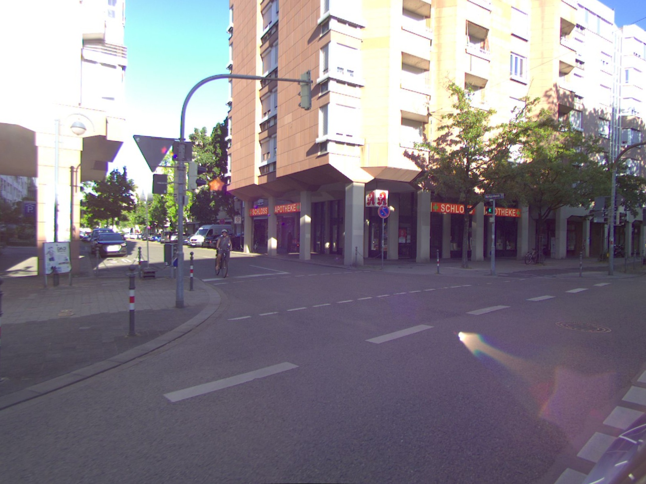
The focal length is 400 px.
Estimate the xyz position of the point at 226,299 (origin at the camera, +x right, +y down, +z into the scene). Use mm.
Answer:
(-2328, 1334, 9570)

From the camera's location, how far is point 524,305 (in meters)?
8.78

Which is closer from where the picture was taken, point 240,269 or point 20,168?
point 240,269

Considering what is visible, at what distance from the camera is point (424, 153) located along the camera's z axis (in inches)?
857

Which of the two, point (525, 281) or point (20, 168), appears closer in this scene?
point (525, 281)

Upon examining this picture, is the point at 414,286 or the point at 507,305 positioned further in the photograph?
the point at 414,286

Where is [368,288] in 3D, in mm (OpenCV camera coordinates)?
(1260, 1260, 11348)

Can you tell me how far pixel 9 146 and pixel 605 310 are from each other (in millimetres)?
21699

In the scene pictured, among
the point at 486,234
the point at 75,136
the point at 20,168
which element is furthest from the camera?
the point at 486,234

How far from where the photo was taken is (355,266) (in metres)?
20.0

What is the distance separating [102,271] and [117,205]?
142ft

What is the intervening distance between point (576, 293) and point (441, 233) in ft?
57.3

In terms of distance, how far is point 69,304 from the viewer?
813cm

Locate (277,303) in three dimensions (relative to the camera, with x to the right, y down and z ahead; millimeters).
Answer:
(-1024, 1325, 9043)

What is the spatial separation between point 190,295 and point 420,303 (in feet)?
18.1

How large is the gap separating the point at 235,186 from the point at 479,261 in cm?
1879

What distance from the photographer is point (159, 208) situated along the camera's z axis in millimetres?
66010

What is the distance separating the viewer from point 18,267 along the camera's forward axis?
68.9 ft

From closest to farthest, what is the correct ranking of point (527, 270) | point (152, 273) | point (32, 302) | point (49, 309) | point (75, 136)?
1. point (49, 309)
2. point (32, 302)
3. point (75, 136)
4. point (152, 273)
5. point (527, 270)

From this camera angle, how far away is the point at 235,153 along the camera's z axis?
103 feet

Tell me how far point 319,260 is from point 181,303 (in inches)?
589

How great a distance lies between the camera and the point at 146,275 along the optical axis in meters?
13.0

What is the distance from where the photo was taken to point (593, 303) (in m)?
9.20
